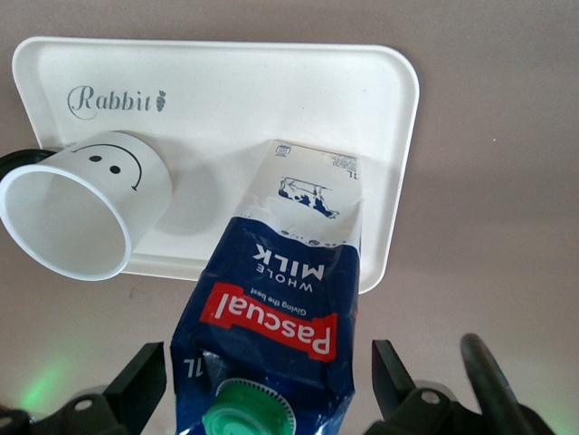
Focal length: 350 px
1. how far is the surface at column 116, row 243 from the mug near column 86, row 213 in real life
5 centimeters
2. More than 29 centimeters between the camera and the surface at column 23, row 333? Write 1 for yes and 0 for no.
1
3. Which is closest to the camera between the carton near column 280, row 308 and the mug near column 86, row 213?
the carton
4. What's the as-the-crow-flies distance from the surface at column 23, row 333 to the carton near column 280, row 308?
49 centimeters
